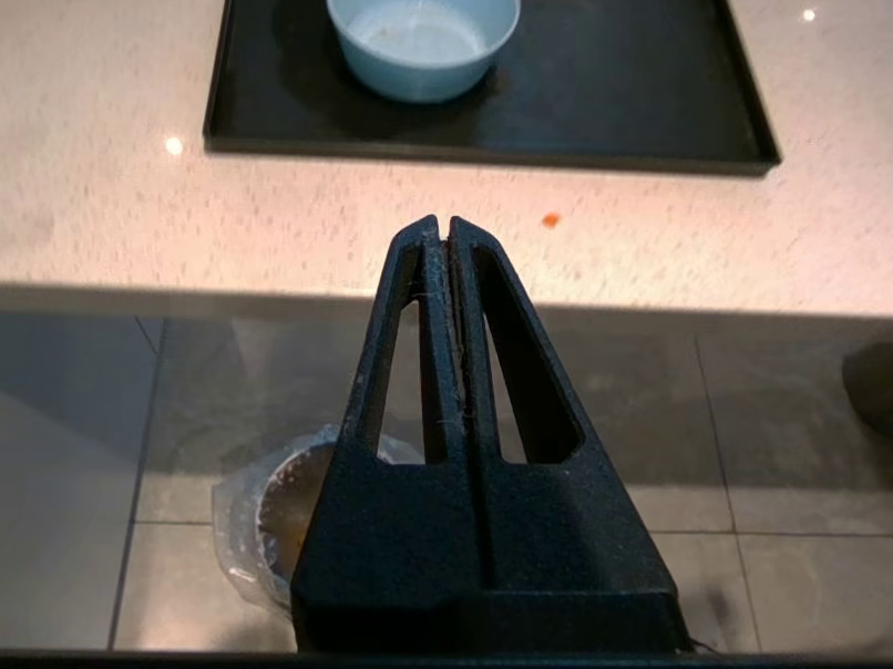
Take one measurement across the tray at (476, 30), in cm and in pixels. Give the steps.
Actual size ≈ 36.3 cm
Endpoints: (223, 19), (739, 42)
Size in pixels = √((739 - 223)² + (42 - 19)²) = 517 px
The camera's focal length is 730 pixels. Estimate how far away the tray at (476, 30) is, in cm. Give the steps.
Distance = focal length × actual size / size in pixels = 730 × 36.3 / 517 = 51.3 cm
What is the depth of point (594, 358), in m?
1.288
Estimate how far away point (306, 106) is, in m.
0.464
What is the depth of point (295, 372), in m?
1.231
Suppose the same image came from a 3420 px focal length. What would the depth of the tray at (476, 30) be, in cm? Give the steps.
Distance = focal length × actual size / size in pixels = 3420 × 36.3 / 517 = 240.1 cm
